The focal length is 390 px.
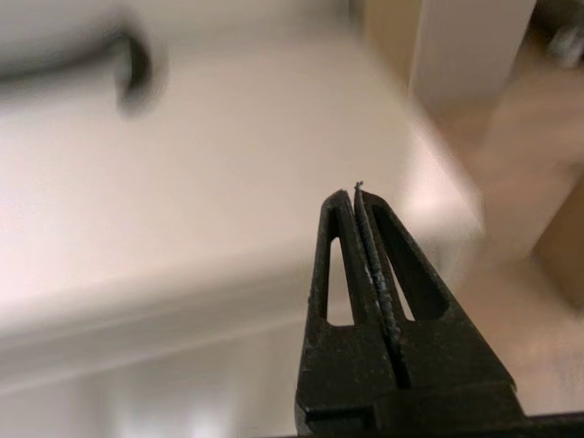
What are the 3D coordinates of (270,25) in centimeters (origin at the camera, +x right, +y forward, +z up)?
(-2.4, 44.8, 22.1)

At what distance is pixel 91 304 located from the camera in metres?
0.260

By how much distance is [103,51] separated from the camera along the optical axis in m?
0.415

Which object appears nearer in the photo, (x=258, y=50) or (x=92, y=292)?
(x=92, y=292)

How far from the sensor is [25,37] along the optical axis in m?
0.408

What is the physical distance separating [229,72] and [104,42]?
136 millimetres

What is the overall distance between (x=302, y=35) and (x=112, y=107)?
0.743 feet

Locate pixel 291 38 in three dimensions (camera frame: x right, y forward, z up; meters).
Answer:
(0.000, 0.455, 0.210)

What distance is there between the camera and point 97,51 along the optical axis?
0.415 meters

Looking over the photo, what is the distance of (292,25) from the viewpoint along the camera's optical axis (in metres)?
0.452

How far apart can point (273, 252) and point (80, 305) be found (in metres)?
0.132

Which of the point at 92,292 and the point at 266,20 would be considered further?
the point at 266,20

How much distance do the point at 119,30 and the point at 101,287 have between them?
0.979 ft

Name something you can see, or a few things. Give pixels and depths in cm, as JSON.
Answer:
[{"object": "curved handle", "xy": [135, 63], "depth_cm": 41.6}]

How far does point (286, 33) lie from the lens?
1.508 feet

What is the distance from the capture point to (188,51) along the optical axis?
45.0 centimetres

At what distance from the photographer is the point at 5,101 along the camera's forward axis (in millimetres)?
400
